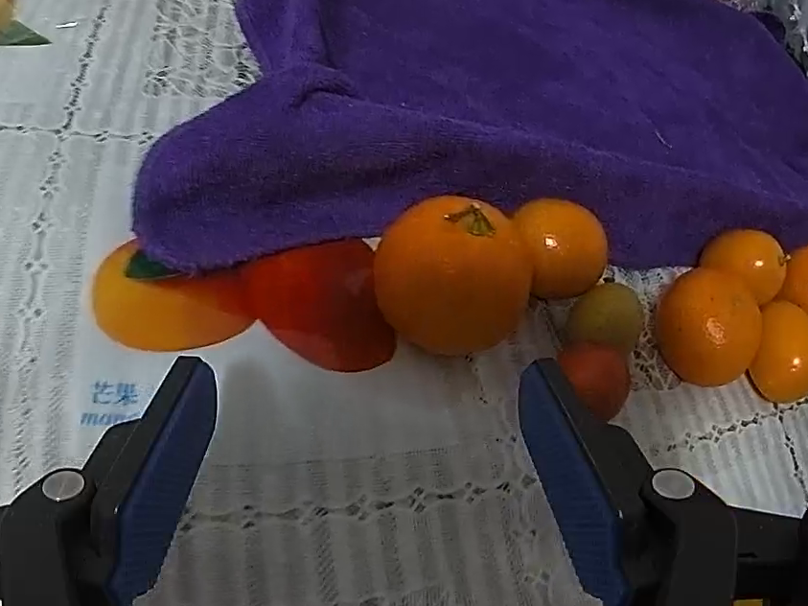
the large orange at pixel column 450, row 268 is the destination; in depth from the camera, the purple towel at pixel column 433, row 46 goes closer
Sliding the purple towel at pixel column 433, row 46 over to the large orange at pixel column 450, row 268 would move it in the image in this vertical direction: down.
